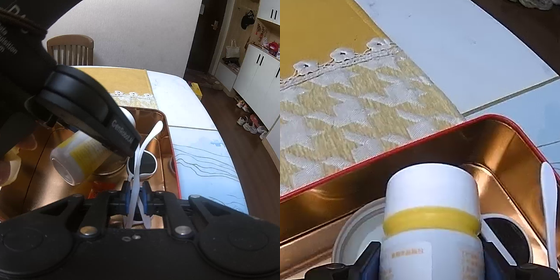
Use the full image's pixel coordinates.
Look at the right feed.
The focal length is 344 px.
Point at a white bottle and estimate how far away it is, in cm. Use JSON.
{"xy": [432, 251], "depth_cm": 11.8}
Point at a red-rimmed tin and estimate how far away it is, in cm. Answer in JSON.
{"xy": [344, 174], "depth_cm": 15.6}
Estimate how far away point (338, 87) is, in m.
0.263
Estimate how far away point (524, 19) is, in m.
1.713
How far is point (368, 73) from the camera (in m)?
0.277
